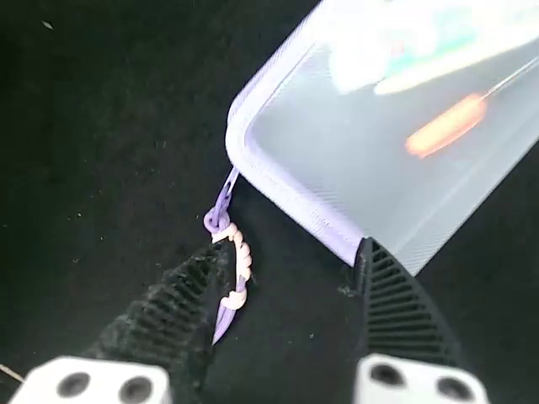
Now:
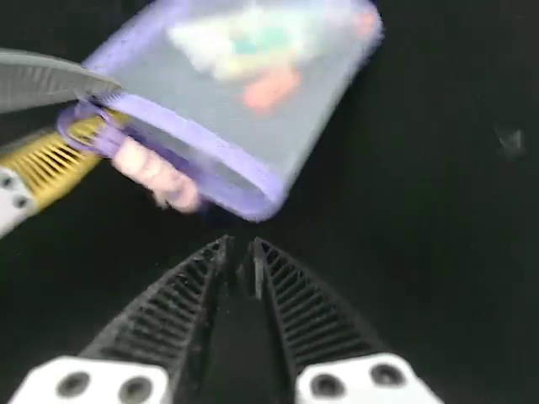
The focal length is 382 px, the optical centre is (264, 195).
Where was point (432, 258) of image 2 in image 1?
out of view
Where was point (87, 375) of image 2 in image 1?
on the gripper
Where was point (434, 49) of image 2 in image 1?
out of view
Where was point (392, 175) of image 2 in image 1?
out of view
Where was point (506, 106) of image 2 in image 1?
out of view
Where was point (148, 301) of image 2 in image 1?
on the gripper
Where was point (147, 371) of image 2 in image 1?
on the gripper
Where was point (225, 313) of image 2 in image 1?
[296, 332]
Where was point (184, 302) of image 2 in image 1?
on the gripper
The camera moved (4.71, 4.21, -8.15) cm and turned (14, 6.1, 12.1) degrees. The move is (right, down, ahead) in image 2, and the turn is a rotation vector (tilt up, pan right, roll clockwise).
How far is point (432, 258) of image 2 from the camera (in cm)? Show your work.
Match in image 1: out of view, so can't triangulate
Depth ≈ 30.7 cm
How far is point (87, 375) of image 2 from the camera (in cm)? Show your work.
Match in image 1: it moves with the camera, so can't triangulate
Depth ≈ 7.1 cm
